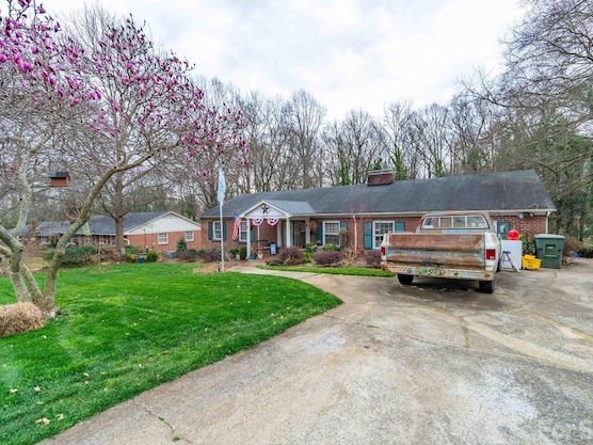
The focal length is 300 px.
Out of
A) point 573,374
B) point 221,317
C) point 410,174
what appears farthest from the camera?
point 410,174

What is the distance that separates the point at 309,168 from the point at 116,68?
24762 millimetres

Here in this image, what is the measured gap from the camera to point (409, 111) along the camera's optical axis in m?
28.4

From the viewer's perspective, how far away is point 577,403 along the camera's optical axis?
258 cm

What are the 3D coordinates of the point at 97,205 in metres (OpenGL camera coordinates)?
(-12.16, 1.03, -19.03)

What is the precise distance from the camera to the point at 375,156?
29066mm

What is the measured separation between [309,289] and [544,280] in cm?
681

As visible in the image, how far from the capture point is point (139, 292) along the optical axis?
7.43 metres

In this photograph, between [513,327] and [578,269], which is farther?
[578,269]

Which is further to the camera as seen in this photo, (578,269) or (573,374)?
(578,269)

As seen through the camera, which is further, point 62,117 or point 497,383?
point 62,117

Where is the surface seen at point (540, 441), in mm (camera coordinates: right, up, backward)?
(1804, -1617, -2148)

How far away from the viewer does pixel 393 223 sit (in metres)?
13.9

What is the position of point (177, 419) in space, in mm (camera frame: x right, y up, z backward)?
(-989, -1651, -2545)

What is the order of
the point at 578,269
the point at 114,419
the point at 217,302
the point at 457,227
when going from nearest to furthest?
the point at 114,419 → the point at 217,302 → the point at 457,227 → the point at 578,269

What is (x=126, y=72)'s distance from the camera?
536 centimetres

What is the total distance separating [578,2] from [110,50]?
12.7m

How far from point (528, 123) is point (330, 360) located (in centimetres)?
1307

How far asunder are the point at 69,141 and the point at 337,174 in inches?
994

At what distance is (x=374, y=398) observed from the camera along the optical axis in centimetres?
274

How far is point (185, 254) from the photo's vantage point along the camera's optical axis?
1790 cm

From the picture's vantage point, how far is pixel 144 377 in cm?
323

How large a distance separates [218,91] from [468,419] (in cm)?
2883
